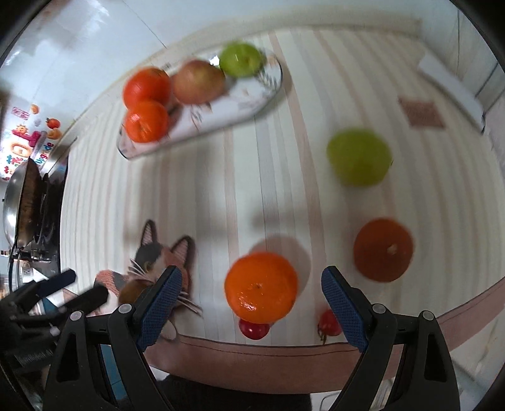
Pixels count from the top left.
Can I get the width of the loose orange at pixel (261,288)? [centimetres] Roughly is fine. 6
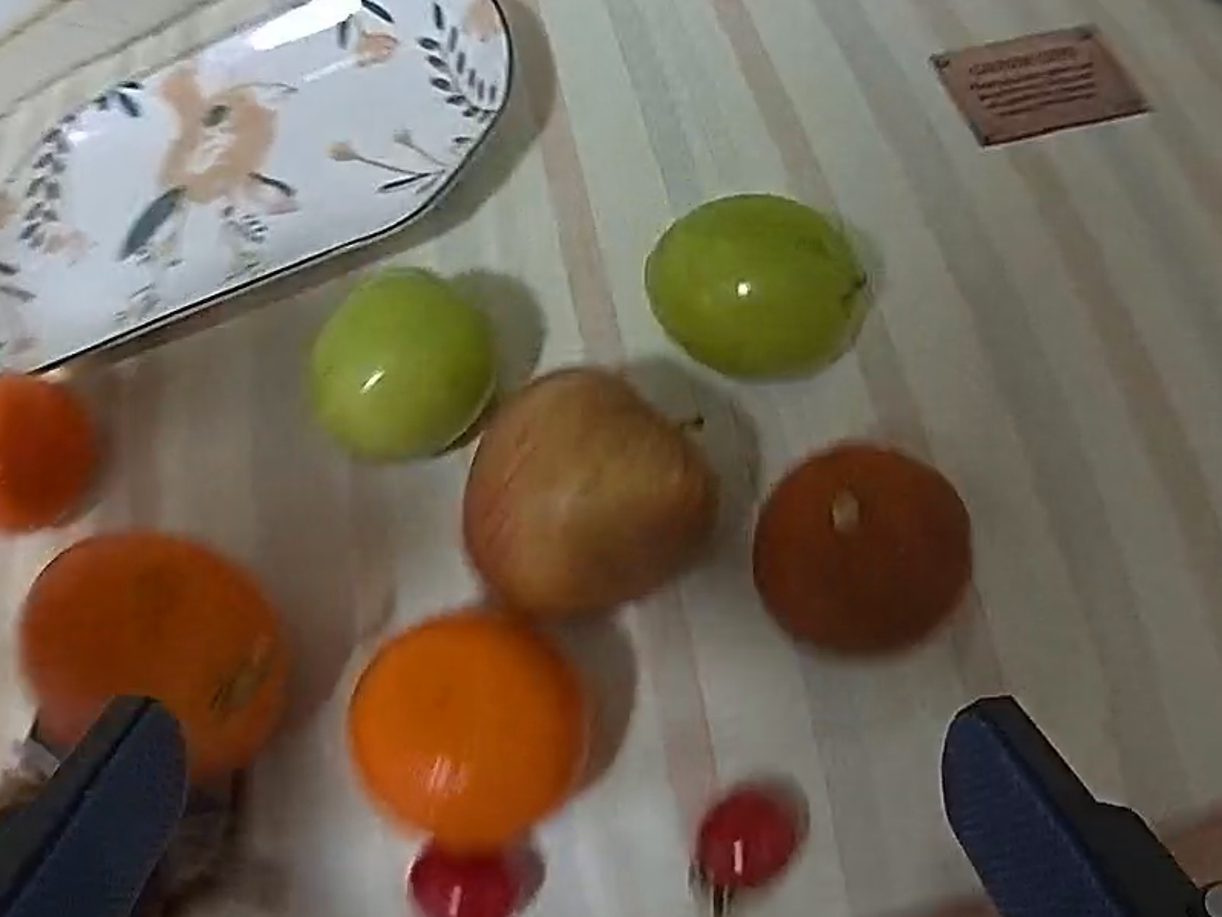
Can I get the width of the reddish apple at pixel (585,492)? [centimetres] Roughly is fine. 6
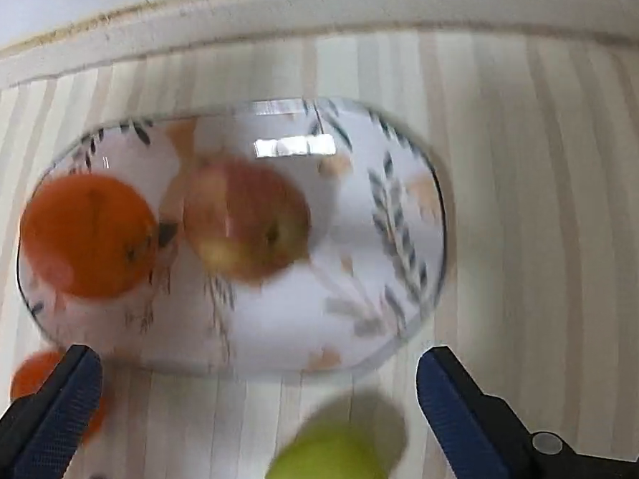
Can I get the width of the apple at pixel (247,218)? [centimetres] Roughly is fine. 6
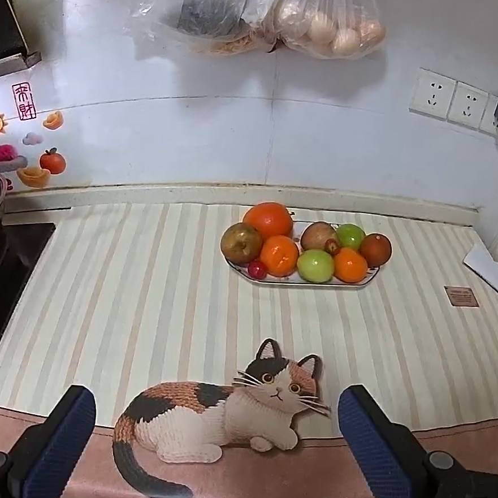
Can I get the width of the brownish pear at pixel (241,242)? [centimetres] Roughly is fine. 6
